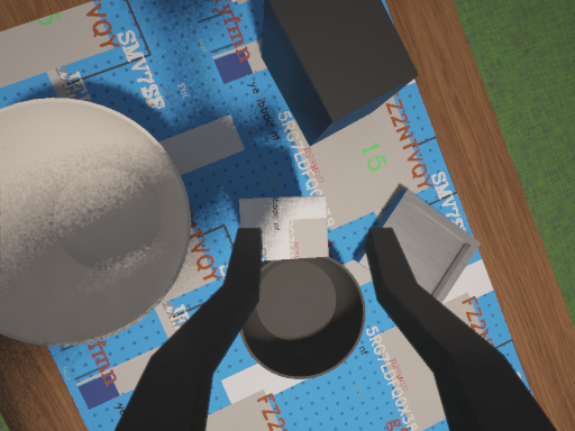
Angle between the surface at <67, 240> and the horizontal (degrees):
0
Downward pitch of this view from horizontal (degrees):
84
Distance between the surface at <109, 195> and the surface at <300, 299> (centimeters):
20
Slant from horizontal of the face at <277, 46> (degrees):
90
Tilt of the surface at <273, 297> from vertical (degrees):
90
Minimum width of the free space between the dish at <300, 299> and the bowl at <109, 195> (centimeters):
5
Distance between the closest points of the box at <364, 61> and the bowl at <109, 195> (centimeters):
11
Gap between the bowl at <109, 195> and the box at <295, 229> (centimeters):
4
